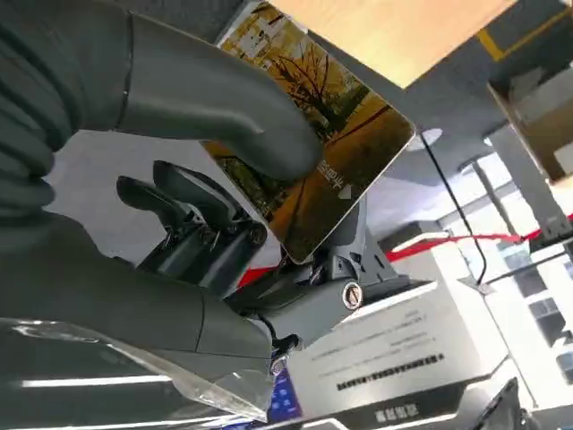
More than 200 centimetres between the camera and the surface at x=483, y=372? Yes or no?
Yes.
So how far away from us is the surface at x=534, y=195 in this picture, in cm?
It's about 271.2 centimetres away.
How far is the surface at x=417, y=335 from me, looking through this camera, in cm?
393.4 centimetres or so.
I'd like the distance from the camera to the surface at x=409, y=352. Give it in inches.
Somewhere near 155.8 inches.
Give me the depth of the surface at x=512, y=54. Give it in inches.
It's roughly 83.1 inches from the lens.
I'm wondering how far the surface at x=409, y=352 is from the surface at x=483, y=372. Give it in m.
roughly 0.733 metres
